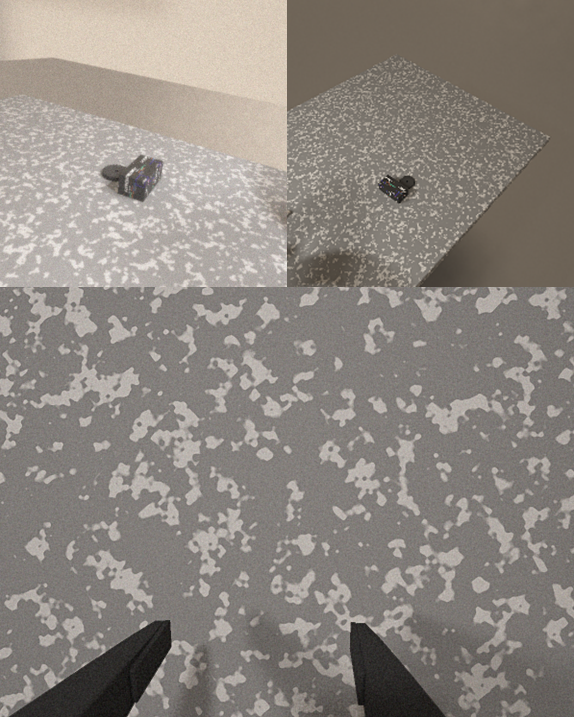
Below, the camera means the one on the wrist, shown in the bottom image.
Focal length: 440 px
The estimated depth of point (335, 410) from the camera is 0.223 m.
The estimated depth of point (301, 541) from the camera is 0.219 m.
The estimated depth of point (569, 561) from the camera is 0.205 m.
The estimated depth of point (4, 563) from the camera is 0.235 m.
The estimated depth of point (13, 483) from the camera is 0.238 m.
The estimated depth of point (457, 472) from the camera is 0.214 m.
